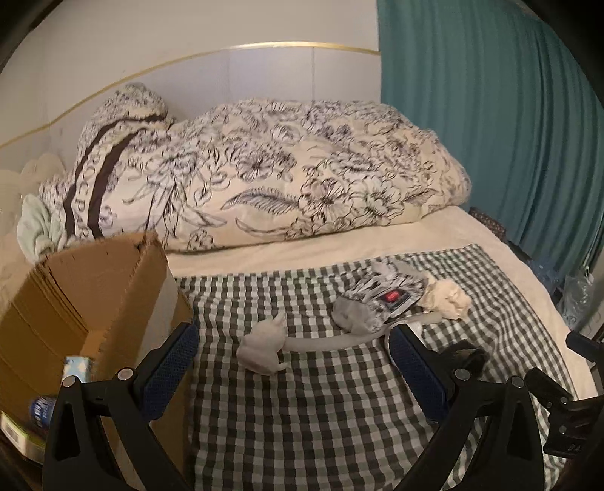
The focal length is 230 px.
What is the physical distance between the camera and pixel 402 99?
0.925 meters

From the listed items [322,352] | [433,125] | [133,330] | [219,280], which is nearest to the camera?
[133,330]

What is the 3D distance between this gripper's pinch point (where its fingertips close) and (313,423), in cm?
14.2

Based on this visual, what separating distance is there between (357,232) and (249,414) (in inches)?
15.36

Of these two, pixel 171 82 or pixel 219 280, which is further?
pixel 171 82

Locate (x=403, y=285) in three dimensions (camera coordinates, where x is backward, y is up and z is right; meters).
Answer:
(-0.267, -0.032, 0.138)

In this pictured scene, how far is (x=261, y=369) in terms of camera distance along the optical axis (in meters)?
0.228

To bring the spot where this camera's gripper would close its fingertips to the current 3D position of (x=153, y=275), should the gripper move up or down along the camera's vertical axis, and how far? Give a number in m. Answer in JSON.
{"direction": "up", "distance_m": 0.021}

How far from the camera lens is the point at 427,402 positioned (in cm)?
6.5

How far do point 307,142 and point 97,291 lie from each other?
0.499 metres

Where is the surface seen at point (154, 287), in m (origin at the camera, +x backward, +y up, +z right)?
(-0.173, -0.024, -0.118)

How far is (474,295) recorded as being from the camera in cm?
28.3

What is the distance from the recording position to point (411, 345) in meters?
0.088

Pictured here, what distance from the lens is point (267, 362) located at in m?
0.222

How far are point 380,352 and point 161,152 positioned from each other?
19.94 inches

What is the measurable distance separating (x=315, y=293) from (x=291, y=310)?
0.045 m

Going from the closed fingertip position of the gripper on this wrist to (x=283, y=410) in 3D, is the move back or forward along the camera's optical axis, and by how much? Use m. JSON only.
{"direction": "forward", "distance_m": 0.072}

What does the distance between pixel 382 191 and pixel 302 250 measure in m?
0.205

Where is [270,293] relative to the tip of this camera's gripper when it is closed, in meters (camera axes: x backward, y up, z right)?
(-0.209, -0.015, -0.032)

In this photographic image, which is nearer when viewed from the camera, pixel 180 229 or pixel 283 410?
pixel 283 410

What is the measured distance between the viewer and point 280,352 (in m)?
0.261

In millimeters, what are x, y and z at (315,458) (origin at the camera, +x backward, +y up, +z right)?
(-156, -185, 21)

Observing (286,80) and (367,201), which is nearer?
(367,201)

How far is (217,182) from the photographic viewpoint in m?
0.382

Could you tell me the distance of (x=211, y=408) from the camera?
7.85 inches

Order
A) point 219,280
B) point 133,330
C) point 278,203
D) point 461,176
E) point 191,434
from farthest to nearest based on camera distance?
point 461,176, point 278,203, point 219,280, point 191,434, point 133,330

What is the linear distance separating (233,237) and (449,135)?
1424 mm
